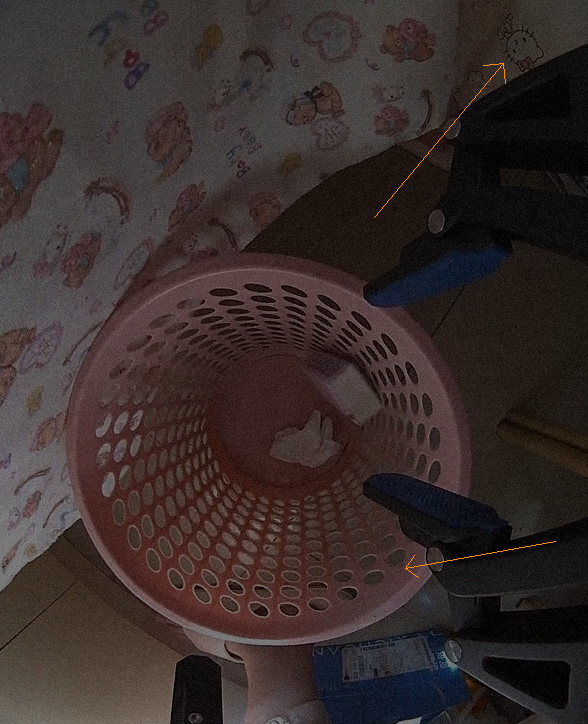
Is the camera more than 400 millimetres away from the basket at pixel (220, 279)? No.
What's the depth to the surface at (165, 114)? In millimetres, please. 89 millimetres.
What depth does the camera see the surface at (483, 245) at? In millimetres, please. 64 millimetres.
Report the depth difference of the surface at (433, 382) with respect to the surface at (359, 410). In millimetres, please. -127 millimetres.
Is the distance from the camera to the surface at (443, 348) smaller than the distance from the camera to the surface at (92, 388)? No.
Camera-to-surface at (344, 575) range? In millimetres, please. 206 millimetres.
